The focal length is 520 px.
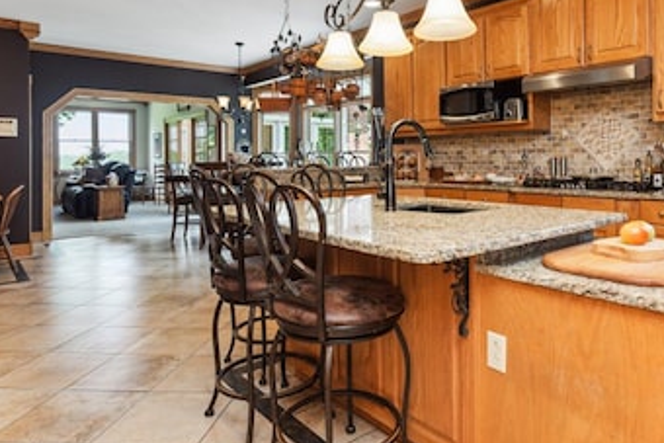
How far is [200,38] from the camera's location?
660 centimetres

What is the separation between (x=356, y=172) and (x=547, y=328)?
11.8ft

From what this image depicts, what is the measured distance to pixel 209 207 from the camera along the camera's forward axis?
218 cm

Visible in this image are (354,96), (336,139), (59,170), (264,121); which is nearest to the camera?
(354,96)

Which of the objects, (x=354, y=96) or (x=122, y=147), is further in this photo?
(x=122, y=147)

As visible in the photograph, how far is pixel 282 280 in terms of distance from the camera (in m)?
1.70

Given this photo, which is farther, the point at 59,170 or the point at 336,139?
the point at 59,170

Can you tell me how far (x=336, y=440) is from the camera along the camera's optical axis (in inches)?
86.1

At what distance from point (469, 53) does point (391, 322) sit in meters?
3.25

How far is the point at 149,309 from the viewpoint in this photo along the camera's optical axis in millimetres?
4131

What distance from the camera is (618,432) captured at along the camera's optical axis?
127 cm

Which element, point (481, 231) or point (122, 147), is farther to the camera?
point (122, 147)

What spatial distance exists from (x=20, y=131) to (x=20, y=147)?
0.18 metres

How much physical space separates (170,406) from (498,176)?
10.2 feet

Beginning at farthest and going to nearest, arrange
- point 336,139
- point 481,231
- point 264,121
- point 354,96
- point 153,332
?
1. point 264,121
2. point 336,139
3. point 354,96
4. point 153,332
5. point 481,231

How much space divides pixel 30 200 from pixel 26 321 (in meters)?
3.65

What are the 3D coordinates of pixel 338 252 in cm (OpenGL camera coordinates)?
(4, -12, -230)

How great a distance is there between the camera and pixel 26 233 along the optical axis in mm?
6718

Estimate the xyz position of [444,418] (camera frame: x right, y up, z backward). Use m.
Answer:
(0.39, -0.65, -1.83)

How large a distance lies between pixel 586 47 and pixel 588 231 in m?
2.07

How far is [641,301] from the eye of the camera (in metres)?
1.15

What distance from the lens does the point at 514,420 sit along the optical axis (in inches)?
60.2

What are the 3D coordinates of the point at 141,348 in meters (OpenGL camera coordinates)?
(-1.09, -0.71, -3.31)
